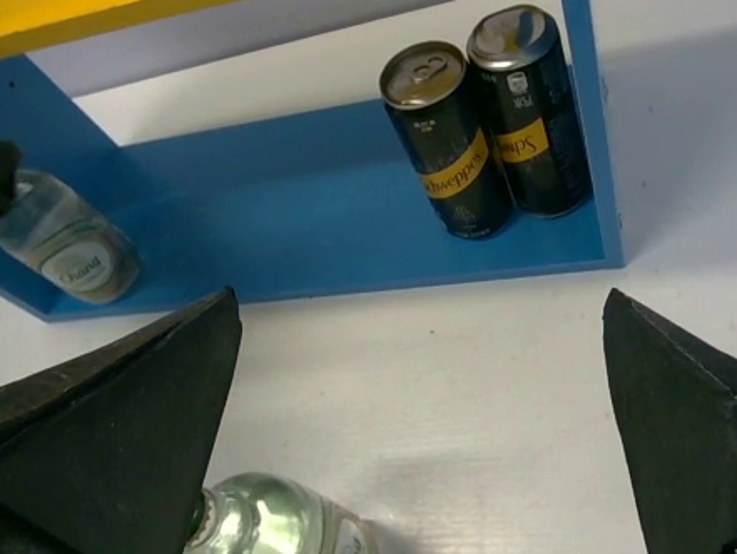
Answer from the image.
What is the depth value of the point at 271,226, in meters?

0.570 metres

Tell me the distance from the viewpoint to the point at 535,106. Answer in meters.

0.377 metres

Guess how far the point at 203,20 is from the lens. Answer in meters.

0.722 metres

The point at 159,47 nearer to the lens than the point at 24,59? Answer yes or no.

no

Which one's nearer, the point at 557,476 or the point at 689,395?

the point at 689,395

